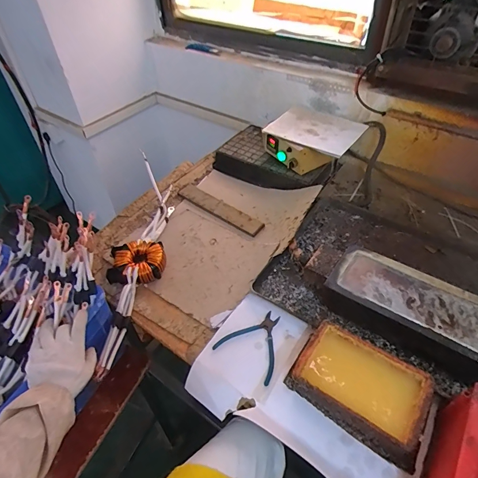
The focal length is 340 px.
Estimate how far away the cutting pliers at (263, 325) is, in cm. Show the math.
Edge pixels: (213, 344), (269, 384)
Physical span across the view: about 13.8 cm
Span in the image = sqrt((269 - 213)^2 + (384 - 344)^2) = 69 px
Depth = focal length * physical span / span in the image = 340 * 13.8 / 69 = 68.0 cm
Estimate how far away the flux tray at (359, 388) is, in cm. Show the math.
Edge pixels: (300, 353), (425, 427)
Physical span across the view: about 25.0 cm
Span in the image = sqrt((425 - 300)^2 + (427 - 353)^2) = 145 px
Depth = focal length * physical span / span in the image = 340 * 25.0 / 145 = 58.6 cm
